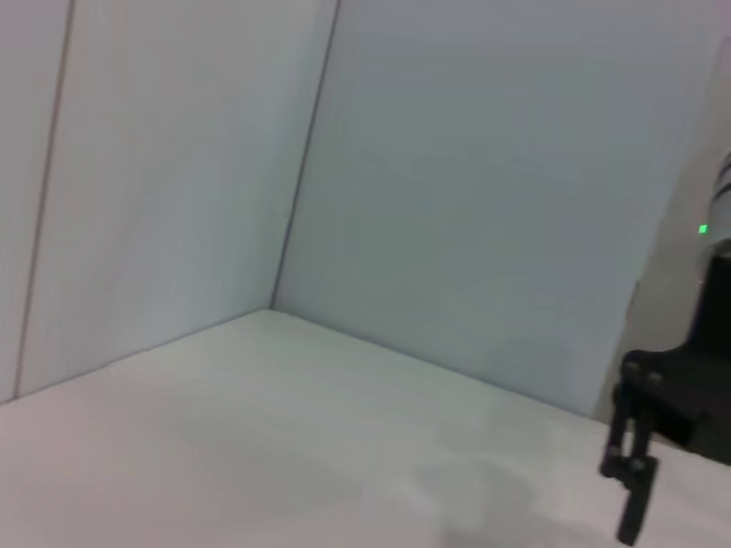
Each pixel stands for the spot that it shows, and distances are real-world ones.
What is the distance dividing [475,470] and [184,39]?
0.412 meters

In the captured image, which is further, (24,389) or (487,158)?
(487,158)

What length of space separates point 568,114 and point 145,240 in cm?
43.6

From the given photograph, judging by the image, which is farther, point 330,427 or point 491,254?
point 491,254

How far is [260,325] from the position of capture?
779 millimetres

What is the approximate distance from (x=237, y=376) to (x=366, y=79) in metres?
0.367

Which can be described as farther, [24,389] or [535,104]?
[535,104]

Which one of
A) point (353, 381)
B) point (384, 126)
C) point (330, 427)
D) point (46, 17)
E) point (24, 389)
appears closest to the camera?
point (46, 17)

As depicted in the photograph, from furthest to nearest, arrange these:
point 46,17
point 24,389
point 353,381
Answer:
point 353,381
point 24,389
point 46,17

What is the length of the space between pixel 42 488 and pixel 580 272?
541 millimetres

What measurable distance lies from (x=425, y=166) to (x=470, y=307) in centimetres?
16.5

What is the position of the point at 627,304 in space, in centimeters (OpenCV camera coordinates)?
(27.7, 2.8, 72.0)

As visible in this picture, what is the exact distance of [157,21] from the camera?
0.508 metres

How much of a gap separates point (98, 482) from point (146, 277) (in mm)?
208

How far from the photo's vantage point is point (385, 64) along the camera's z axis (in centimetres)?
77.3

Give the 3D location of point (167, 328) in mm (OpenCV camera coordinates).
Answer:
(-177, 47, 648)

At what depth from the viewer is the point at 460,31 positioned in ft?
2.435

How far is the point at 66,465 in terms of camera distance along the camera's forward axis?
0.437m

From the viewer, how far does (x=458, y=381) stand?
0.761 m

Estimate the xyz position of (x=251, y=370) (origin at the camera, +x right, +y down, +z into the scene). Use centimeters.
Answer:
(-9.9, 8.7, 65.2)

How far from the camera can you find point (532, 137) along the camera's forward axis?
730mm

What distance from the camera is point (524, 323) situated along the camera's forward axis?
29.75 inches

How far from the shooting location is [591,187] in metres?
0.718
